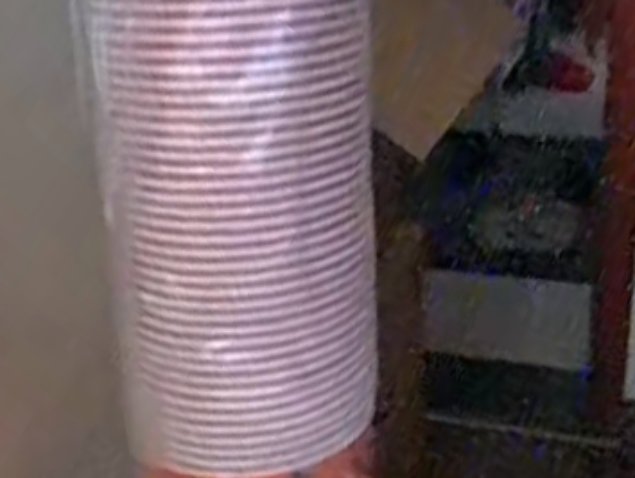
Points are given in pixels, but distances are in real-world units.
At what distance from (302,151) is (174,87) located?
82mm

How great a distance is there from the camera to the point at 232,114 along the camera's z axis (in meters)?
0.625

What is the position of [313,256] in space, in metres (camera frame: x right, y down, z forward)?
(-0.003, 0.010, 0.667)

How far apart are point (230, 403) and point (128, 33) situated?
233mm

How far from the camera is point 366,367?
2.359 ft

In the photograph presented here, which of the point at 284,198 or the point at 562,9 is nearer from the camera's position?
the point at 562,9

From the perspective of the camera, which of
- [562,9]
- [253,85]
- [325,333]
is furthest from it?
[325,333]

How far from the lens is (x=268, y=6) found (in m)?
0.606

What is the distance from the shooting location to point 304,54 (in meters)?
0.635

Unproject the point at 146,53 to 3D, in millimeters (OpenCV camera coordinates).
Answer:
(-92, -100, 610)

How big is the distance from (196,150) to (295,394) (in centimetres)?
16.8

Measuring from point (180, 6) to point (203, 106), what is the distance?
57 mm

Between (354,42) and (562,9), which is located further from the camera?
(354,42)

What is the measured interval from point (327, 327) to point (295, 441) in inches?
3.01

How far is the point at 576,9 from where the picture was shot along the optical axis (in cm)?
39.0

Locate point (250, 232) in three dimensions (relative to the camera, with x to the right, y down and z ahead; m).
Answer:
(-0.039, -0.004, 0.657)

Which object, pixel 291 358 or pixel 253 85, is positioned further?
pixel 291 358

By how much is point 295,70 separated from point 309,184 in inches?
2.60

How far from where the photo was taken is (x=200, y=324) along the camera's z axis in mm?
677

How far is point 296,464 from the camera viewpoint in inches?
27.61

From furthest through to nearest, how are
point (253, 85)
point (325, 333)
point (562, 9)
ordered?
point (325, 333) > point (253, 85) > point (562, 9)

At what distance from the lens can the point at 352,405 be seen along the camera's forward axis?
713 mm

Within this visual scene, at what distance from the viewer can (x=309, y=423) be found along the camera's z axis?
704 millimetres
